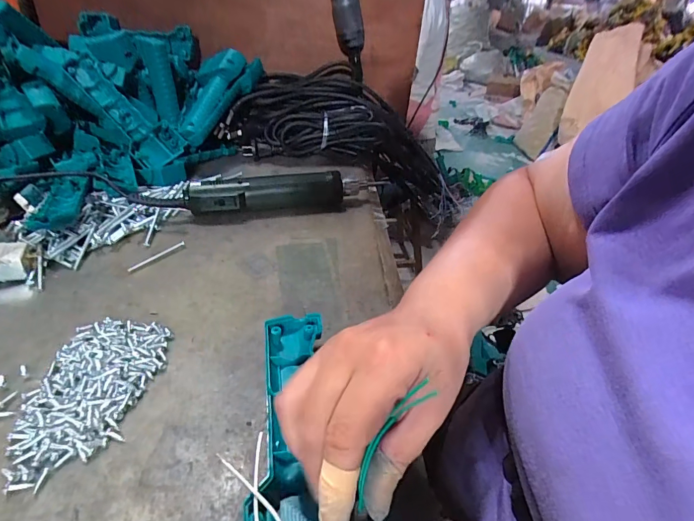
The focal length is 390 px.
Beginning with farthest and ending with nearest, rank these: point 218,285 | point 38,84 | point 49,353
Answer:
point 38,84, point 218,285, point 49,353

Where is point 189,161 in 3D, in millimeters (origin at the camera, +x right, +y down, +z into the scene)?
(-222, -139, 555)

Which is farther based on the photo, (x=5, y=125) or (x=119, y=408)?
(x=5, y=125)

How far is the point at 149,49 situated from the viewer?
0.549m

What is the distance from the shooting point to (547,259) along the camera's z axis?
0.328 meters

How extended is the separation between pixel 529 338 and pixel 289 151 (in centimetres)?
46.6

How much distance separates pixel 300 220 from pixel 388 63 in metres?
0.321

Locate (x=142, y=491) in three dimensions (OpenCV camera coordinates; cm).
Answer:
(-11.8, 13.4, 22.8)

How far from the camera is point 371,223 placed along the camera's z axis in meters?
0.471

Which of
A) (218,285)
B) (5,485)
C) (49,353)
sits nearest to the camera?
(5,485)

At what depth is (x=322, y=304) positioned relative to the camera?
355mm

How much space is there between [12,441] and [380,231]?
14.07 inches

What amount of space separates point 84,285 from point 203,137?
0.862 ft

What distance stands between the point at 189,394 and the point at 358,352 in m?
0.153

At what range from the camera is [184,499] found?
22.5cm

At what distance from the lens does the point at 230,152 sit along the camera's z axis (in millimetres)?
615

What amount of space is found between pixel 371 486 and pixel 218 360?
0.162m

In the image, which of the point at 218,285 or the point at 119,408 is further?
the point at 218,285

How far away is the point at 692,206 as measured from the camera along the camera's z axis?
188 millimetres

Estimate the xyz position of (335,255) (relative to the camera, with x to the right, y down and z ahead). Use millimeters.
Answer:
(-12, -5, 415)

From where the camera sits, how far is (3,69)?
1.642 feet

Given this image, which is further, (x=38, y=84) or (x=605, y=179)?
(x=38, y=84)

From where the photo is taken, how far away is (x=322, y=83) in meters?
0.588
